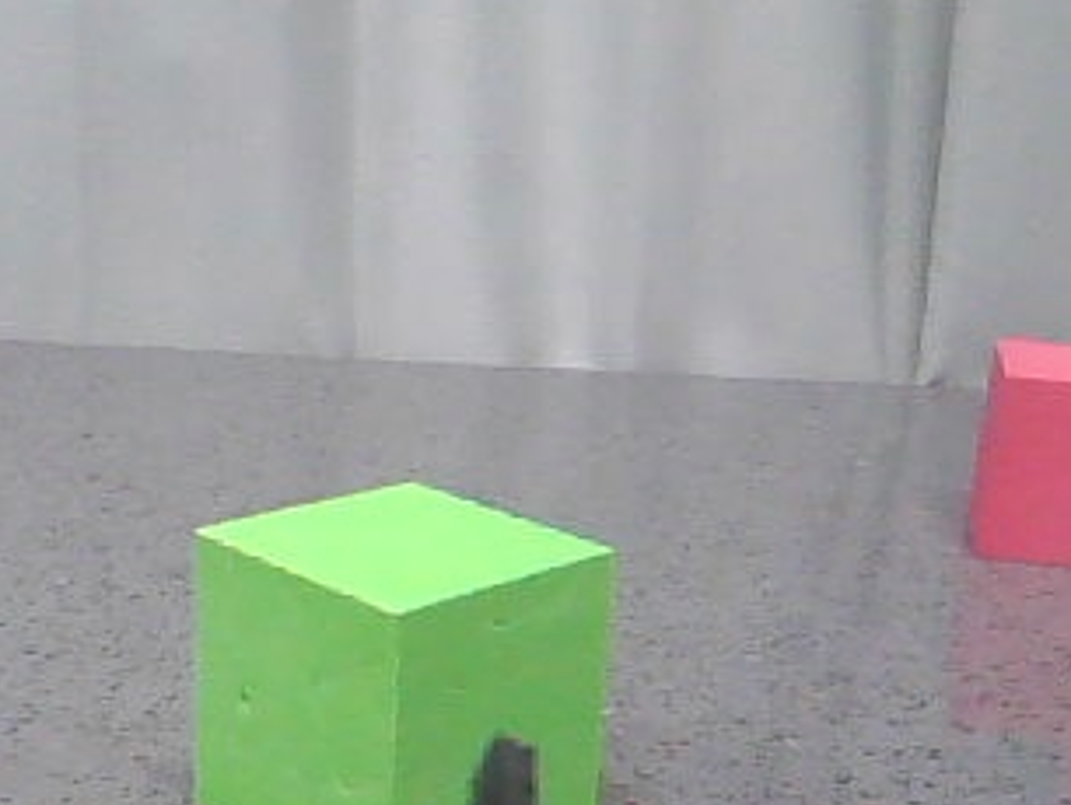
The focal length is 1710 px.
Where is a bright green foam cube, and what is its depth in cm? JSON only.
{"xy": [383, 631], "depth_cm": 30.3}
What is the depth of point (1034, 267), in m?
0.774
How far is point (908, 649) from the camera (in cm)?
46.8
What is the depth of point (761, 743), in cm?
40.4
